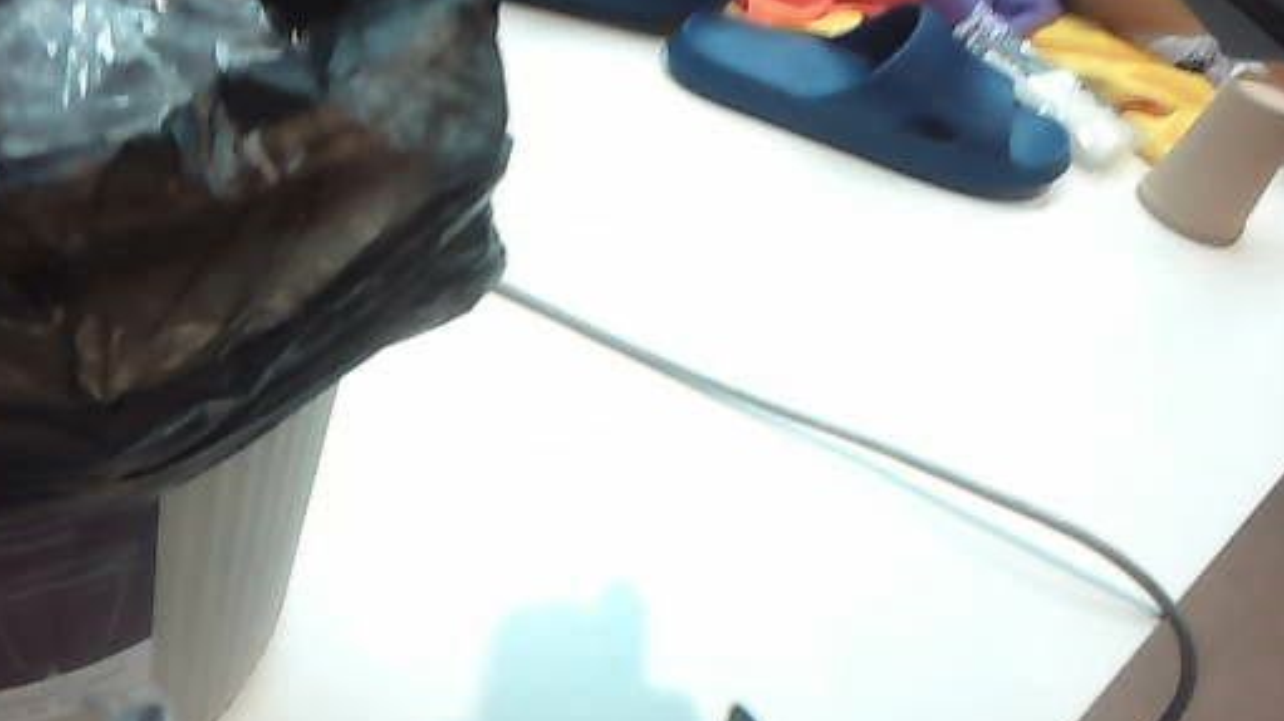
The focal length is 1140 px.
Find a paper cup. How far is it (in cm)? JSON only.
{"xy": [1224, 154], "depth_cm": 75.6}
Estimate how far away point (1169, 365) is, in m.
0.662
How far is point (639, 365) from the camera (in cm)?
56.4
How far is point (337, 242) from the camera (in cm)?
20.1
